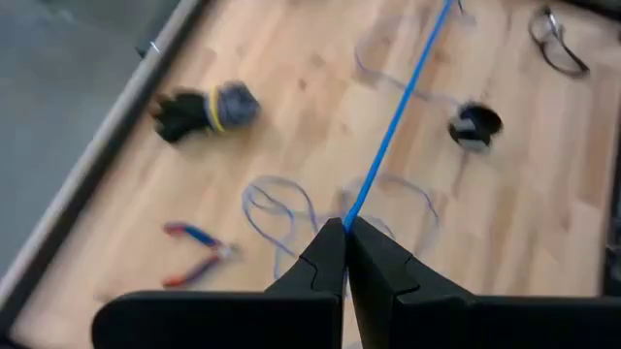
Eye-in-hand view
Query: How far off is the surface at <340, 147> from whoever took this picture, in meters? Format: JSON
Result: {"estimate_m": 0.479}
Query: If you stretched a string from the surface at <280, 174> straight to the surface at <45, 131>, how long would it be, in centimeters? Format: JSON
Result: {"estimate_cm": 132.2}
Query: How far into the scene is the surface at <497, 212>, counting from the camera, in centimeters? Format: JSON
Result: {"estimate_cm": 47.1}
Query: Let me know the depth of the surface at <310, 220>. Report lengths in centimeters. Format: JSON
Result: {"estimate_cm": 44.9}
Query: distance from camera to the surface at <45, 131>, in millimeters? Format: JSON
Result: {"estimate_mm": 1260}
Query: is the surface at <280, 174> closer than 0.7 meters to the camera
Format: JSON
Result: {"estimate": true}
